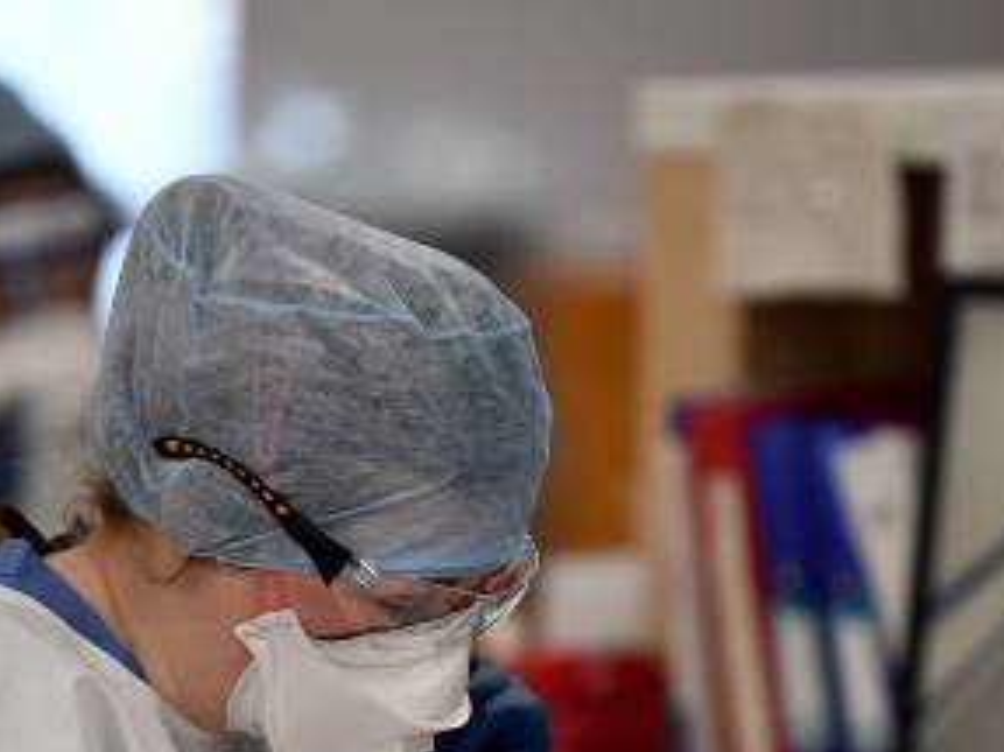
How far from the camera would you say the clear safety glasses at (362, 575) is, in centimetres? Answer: 249cm
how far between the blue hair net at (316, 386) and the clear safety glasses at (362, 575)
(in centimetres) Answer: 10cm
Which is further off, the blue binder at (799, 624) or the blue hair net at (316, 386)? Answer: The blue binder
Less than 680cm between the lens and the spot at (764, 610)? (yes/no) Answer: Yes
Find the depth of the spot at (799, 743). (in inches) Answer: 138in
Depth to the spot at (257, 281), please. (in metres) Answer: 2.47m
